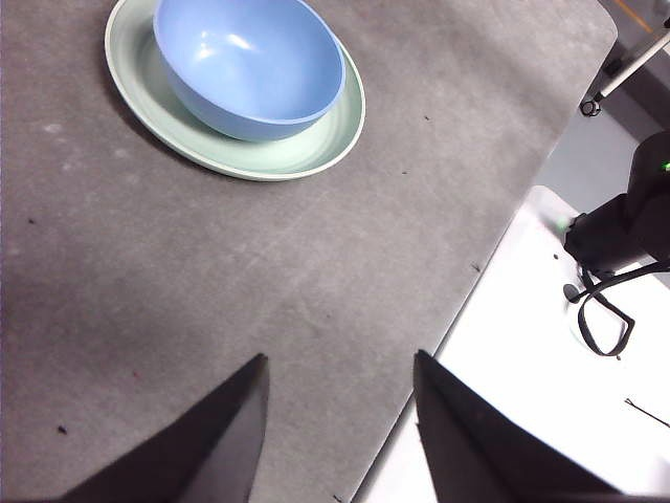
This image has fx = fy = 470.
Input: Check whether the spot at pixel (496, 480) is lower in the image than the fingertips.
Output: yes
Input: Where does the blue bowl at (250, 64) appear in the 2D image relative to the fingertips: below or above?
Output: above
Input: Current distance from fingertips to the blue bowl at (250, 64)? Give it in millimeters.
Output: 342
